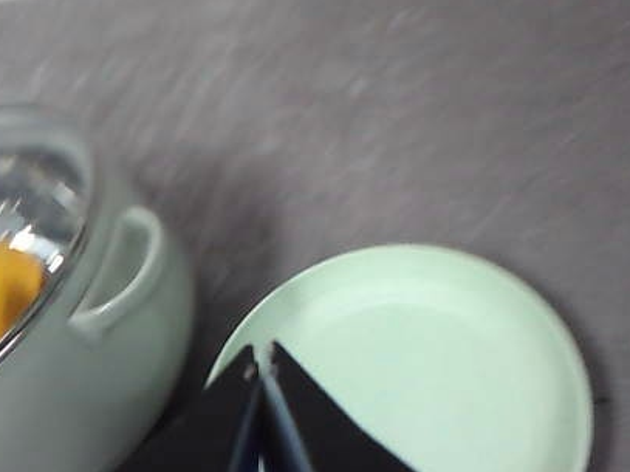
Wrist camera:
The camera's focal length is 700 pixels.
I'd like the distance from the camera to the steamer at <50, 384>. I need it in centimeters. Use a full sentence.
The z-distance from the camera to the steamer at <50, 384> is 33.4 cm.

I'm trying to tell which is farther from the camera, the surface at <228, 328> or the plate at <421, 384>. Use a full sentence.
Of the surface at <228, 328> and the plate at <421, 384>, the one farther from the camera is the surface at <228, 328>.

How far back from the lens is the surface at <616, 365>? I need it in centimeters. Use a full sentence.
In this image, the depth of the surface at <616, 365> is roughly 36.3 cm.

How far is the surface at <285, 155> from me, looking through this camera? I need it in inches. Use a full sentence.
In this image, the depth of the surface at <285, 155> is roughly 21.5 in.

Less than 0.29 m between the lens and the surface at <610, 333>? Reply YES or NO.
NO

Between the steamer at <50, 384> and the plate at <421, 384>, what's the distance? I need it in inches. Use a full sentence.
The 3D distance between the steamer at <50, 384> and the plate at <421, 384> comes to 7.6 in.

